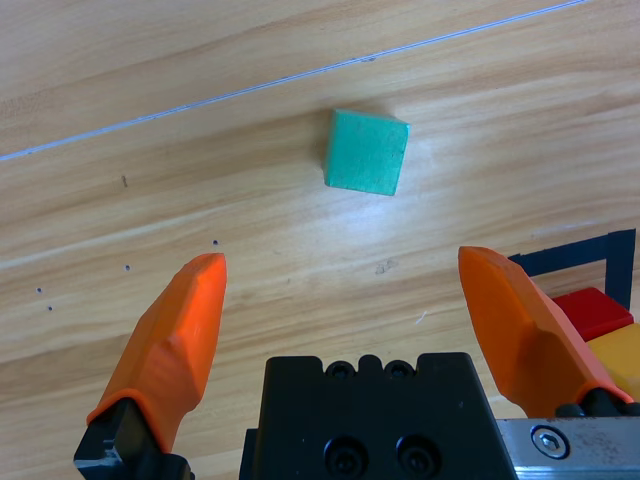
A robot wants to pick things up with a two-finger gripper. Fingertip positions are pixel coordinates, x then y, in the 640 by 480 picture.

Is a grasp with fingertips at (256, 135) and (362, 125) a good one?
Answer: No

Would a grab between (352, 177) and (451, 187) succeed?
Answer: No

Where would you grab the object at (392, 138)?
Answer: [[307, 138], [409, 155]]

